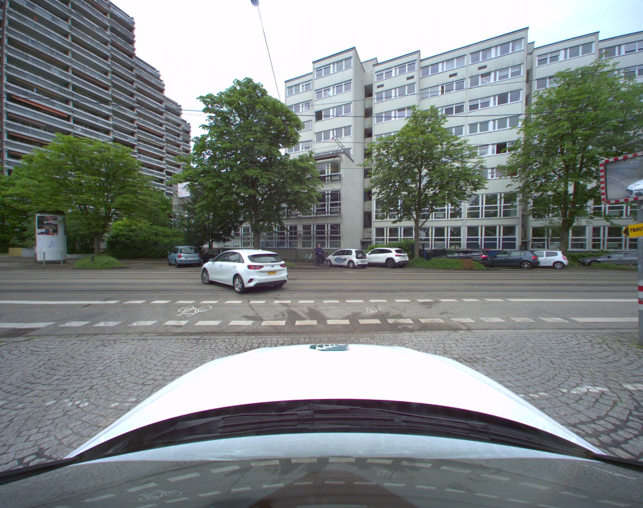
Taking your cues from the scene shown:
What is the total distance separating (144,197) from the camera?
1975 cm

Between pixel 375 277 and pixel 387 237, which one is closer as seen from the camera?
pixel 375 277

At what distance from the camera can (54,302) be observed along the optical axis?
6.99 metres

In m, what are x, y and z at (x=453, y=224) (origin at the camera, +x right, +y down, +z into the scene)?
(15.83, -3.45, 29.86)

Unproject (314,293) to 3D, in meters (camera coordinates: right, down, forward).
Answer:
(-0.39, 1.36, 8.13)

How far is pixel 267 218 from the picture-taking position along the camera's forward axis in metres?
20.2

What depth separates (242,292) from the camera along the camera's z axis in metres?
7.96

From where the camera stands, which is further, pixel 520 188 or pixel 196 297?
pixel 520 188

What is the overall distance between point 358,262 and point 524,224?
27.9 meters

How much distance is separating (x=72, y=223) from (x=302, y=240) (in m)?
21.1

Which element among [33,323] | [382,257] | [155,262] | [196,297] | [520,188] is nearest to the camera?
[33,323]

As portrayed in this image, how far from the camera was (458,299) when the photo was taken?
24.3 ft

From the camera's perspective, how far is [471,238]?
95.7 ft

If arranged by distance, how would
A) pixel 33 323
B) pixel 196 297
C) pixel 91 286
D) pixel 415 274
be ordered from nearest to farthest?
pixel 33 323, pixel 196 297, pixel 91 286, pixel 415 274

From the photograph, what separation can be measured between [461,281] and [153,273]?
16564 millimetres

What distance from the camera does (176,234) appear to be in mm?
27058

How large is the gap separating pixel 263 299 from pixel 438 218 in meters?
29.1

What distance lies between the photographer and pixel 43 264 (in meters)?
18.6

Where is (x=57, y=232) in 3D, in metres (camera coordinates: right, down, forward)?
(-21.23, -1.57, 19.02)

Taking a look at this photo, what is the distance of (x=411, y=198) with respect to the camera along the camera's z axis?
18134mm

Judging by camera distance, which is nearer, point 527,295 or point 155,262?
point 527,295

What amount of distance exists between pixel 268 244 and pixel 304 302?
22.9 m

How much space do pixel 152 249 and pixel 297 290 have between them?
22321 millimetres
